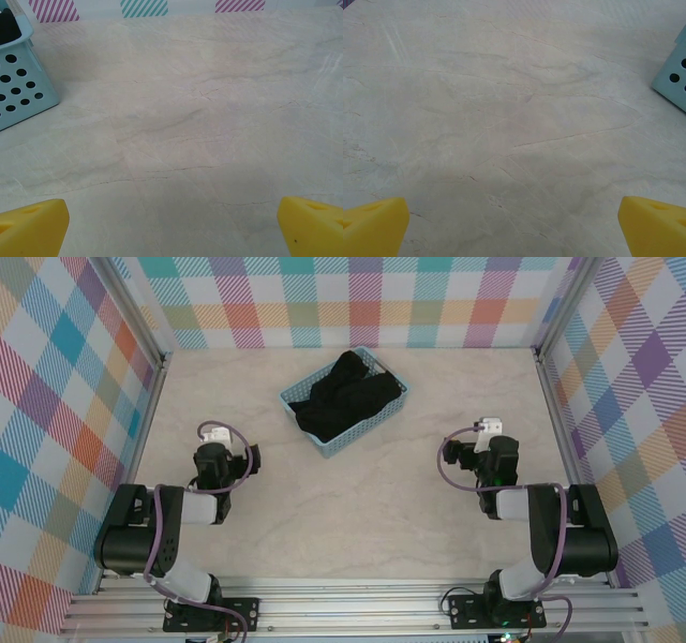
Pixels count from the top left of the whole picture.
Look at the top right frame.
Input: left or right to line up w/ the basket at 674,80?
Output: Right for the basket at 674,80.
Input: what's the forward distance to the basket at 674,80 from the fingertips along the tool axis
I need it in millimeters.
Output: Approximately 114 millimeters.
